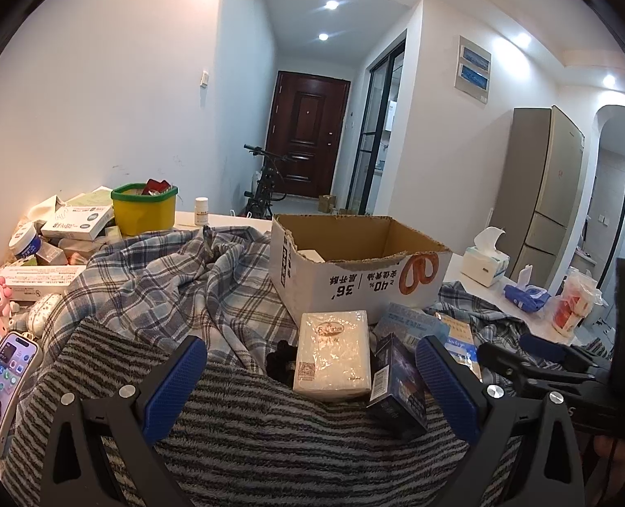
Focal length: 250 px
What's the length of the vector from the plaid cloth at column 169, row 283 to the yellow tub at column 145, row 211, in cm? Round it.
Somewhere around 21 cm.
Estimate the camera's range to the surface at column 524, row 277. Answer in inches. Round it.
Its depth is about 17 in.
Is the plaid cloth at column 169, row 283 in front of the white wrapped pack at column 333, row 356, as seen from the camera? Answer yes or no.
no
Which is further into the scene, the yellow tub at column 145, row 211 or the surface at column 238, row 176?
The surface at column 238, row 176 is the more distant one.
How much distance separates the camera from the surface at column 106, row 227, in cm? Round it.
The depth is 37 cm.
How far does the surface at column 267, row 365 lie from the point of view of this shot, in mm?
Estimated at 198 mm.
